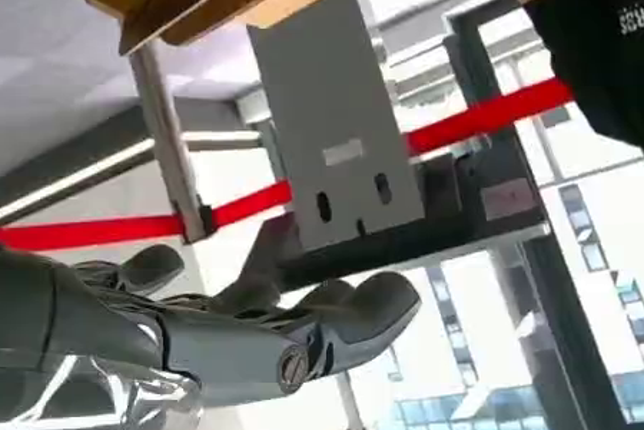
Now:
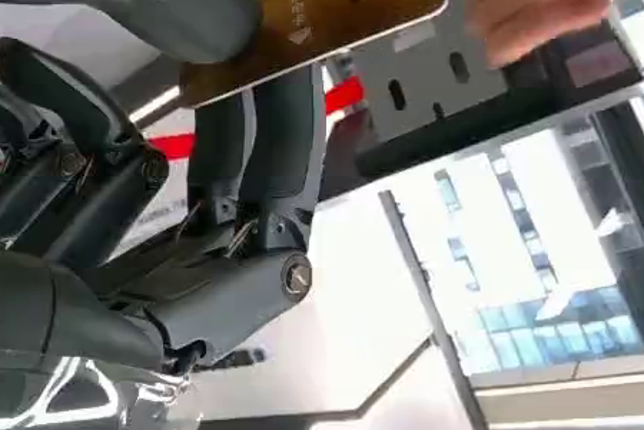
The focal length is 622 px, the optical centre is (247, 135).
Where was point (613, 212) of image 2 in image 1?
[530, 315]
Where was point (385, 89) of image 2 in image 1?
[313, 199]
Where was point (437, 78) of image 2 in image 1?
[362, 197]
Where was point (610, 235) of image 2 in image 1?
[528, 336]
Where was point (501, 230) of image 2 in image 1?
[426, 322]
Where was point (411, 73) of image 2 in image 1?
[339, 188]
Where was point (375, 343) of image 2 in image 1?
out of view
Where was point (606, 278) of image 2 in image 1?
[522, 378]
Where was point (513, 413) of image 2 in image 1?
out of view
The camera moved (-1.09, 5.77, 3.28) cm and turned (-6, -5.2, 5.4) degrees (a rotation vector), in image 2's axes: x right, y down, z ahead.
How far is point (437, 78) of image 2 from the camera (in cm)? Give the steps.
Same point in image 1: (362, 197)
Lens distortion: small
Corrected for the turn = (362, 197) rotated by (6, 5.2, -5.4) degrees = (423, 118)
Parallax in y = 118 - 78 = 40 px
Pixels from centre = 118 - 135 = -17 px
Depth = (focal length * move down - pixels from centre * move ahead) / parallax = (622 * 5.77 - (-17) * 3.28) / 40 = (3588.94 - (-55.76)) / 40 = 3644.7 / 40 = 91.1 cm
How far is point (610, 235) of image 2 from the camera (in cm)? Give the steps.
Same point in image 1: (528, 336)
Lens distortion: small
Corrected for the turn = (528, 336) rotated by (6, 5.2, -5.4) degrees = (606, 244)
Parallax in y = 244 - 235 = 9 px, too small to triangulate
Estimated depth ≈ 344.3 cm
